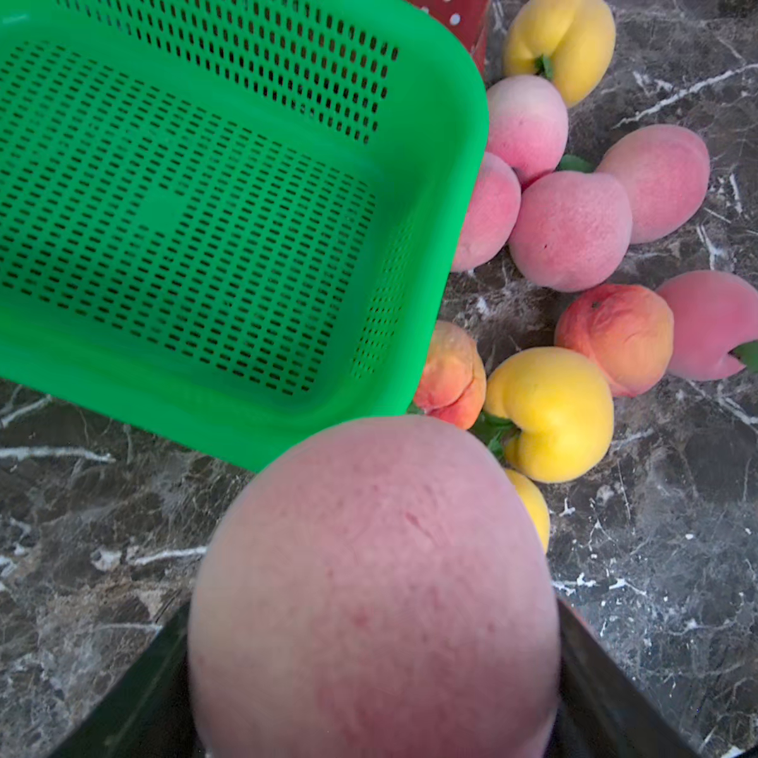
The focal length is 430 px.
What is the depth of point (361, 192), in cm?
33.0
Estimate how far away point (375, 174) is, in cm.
33.2
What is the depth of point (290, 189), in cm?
31.7
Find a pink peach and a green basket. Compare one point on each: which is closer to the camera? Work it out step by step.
Pink peach: pixel (372, 576), depth ≈ 6.8 cm
Green basket: pixel (451, 197), depth ≈ 23.5 cm
Comparison: 6.8 < 23.5
Answer: pink peach
